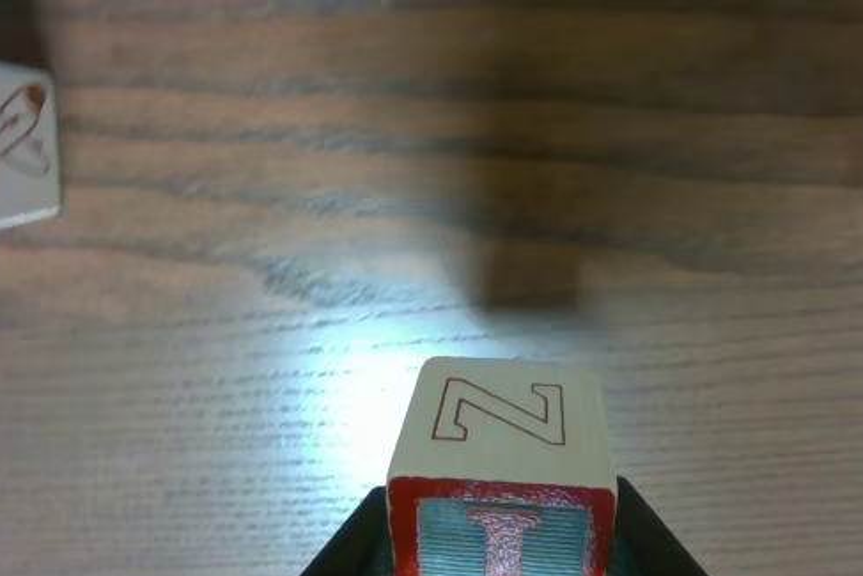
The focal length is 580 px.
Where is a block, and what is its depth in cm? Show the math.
Pixel: (500, 472)
Opposite edges: (388, 492), (616, 501)
Size in the image = sqrt((616 - 388)^2 + (501 - 492)^2) = 228 px
True size ≈ 2.9 cm
Depth = focal length * true size / size in the image = 580 * 2.9 / 228 = 7.4 cm
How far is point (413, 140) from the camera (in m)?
0.12
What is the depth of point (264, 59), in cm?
11.7
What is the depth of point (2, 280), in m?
0.14
